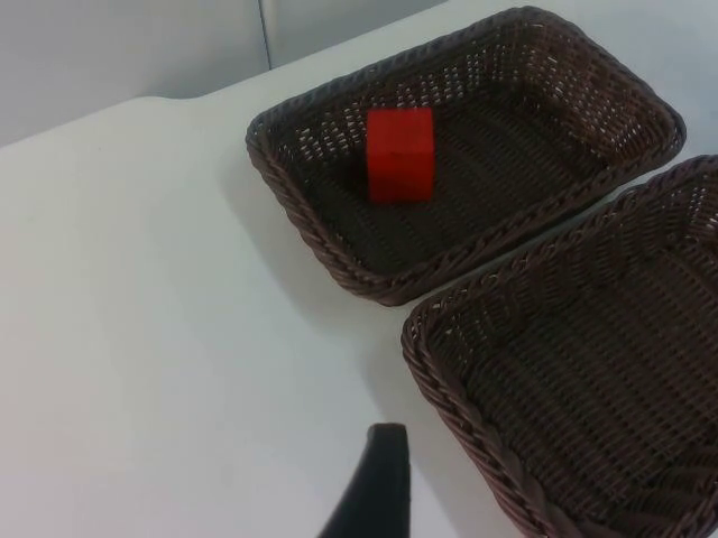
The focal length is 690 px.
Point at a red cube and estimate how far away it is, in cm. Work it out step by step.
Location: (399, 133)
Edge pixels: (399, 109), (402, 201)
Size in pixels = √((402 - 399)² + (201 - 109)²) = 92 px
True size ≈ 6.8 cm
Depth = focal length × true size / size in pixels = 690 × 6.8 / 92 = 51.0 cm
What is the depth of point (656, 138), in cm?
51.1
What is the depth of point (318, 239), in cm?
45.1
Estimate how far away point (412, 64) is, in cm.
54.7
